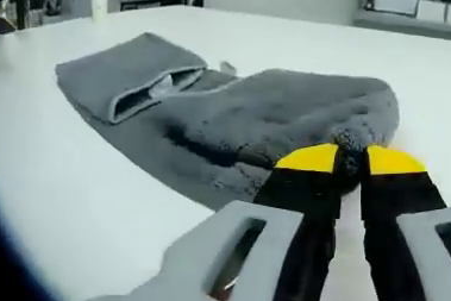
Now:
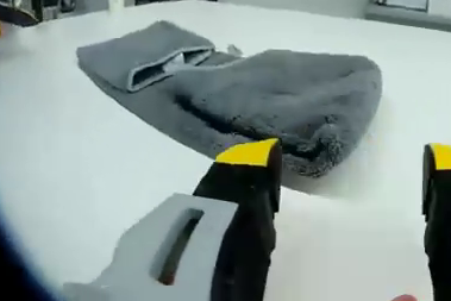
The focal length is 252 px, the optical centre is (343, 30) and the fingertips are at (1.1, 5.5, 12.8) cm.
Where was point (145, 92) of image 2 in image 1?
[130, 123]
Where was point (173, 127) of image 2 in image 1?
[163, 167]
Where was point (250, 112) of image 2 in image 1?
[257, 139]
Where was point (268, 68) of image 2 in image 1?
[269, 90]
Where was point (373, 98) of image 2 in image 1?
[389, 119]
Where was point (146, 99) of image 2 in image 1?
[132, 132]
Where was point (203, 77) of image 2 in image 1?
[195, 103]
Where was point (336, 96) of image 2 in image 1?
[350, 119]
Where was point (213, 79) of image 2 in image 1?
[208, 105]
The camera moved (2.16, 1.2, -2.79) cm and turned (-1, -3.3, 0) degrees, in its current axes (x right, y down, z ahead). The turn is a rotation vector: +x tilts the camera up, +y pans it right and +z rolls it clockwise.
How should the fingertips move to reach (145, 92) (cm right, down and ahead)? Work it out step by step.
Match in image 1: (130, 123)
Lens distortion: too large to triangulate
Estimated depth ≈ 18.2 cm
Right of the camera ≈ -19.0 cm
Down from the camera ≈ 6.0 cm
From the fingertips = (right, down, depth) − fingertips = (-19.0, 6.0, 18.2) − (1.1, 5.5, 12.8) = (-20.1, 0.5, 5.4) cm
Between the fingers? no
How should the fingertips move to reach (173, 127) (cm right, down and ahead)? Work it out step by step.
Match in image 1: (163, 167)
Lens distortion: too large to triangulate
Estimated depth ≈ 15.3 cm
Right of the camera ≈ -13.3 cm
Down from the camera ≈ 7.6 cm
From the fingertips = (right, down, depth) − fingertips = (-13.3, 7.6, 15.3) − (1.1, 5.5, 12.8) = (-14.4, 2.1, 2.5) cm
Between the fingers? no
